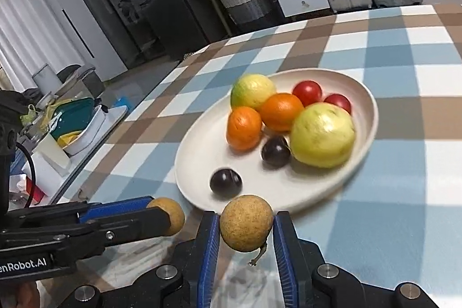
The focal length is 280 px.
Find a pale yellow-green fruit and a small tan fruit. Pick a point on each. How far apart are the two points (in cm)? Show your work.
Pale yellow-green fruit: pixel (322, 135), depth ~ 18.7 cm
Small tan fruit: pixel (168, 205), depth ~ 17.9 cm
Offset across the image ~ 11.6 cm
Depth offset = 18.7 - 17.9 = 0.8 cm
Straight-line distance = sqrt(offset across the image**2 + depth offset**2) = sqrt(11.6**2 + 0.8**2) = 11.6 cm
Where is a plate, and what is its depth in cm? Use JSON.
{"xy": [293, 187], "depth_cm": 21.5}
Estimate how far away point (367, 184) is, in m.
0.19
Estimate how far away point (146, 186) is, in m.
0.31
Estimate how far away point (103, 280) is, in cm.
22.3
